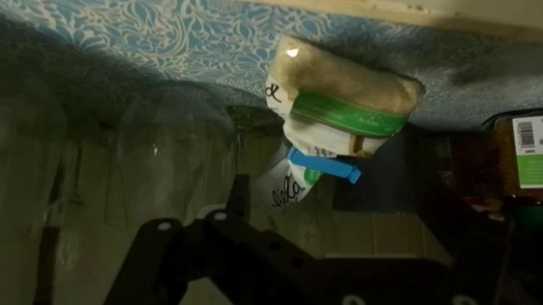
Of the surface at x=43, y=98 and the surface at x=227, y=165, the lower depth value goes to the surface at x=43, y=98.
Along the camera's viewing axis, the surface at x=229, y=180 is 271 mm out.
The distance from the camera to the surface at x=32, y=118 exceeds that to the surface at x=319, y=271 by 120 mm.
The surface at x=322, y=28 lies at roughly 162 mm from the camera.
